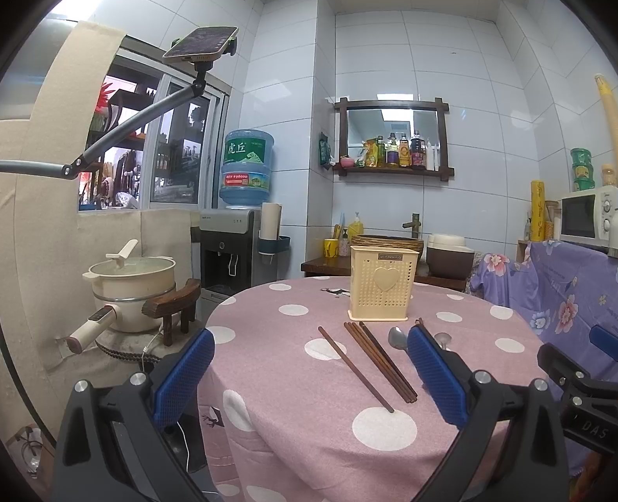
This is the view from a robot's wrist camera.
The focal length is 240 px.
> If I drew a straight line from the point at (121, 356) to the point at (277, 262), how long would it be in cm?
I'd say 96.0 cm.
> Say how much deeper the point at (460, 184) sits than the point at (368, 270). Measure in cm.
76.8 cm more distance.
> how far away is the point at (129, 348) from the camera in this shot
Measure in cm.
Maybe 45.7 cm.
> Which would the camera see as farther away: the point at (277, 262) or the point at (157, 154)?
I'd go with the point at (277, 262).
